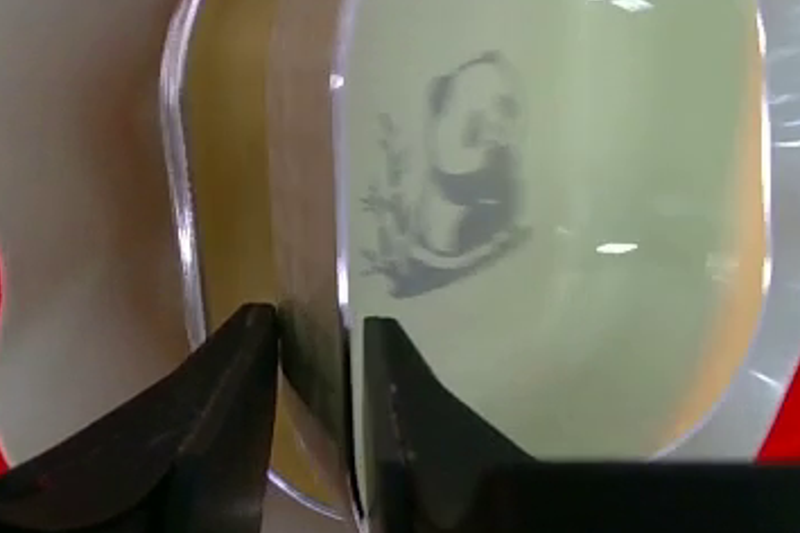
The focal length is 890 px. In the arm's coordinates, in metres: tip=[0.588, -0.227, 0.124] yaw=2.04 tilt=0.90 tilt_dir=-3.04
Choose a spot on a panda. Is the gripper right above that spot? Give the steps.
Panda: at (468, 211)
Where the gripper would land: (314, 328)
Gap right in the picture ≈ 0.060 m
Gap up in the picture ≈ 0.017 m
Picture right, in the arm's axes = (cos(yaw), sin(yaw)) = (cos(2.04), sin(2.04)) = (-0.452, 0.892)
Picture up, in the arm's axes = (-sin(yaw), cos(yaw)) = (-0.892, -0.452)
Move = gap right × picture right + gap up × picture up = 0.060 × (-0.452, 0.892) + 0.017 × (-0.892, -0.452) = (-0.042, 0.046) m
New position = tip + move = (0.588, -0.227) + (-0.042, 0.046) = (0.546, -0.181) m
Length of the move = √((-0.042)² + 0.046²) = 0.062 m
Lined up (within 0.02 m)? 0.062 ≥ 0.02, so no
